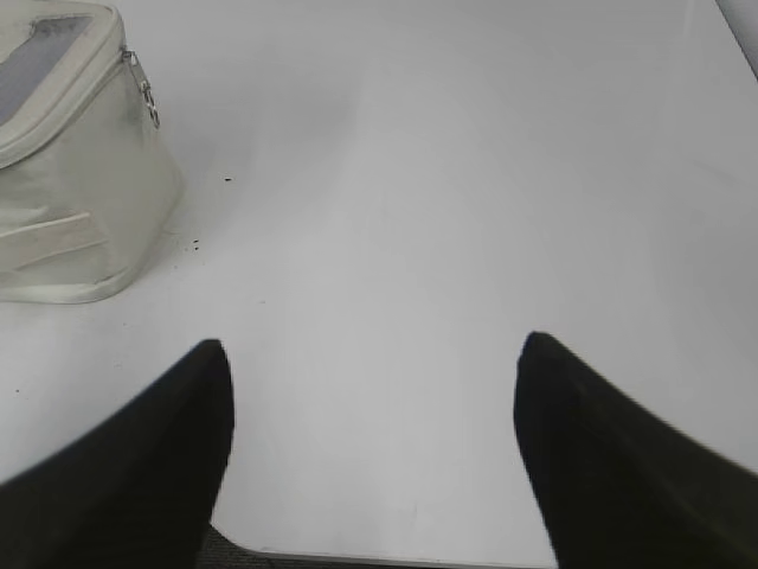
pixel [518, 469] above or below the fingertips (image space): below
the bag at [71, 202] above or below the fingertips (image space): above
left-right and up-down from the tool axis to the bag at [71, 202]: 16.2 cm to the left and 2.9 cm down
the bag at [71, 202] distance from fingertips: 26.7 cm
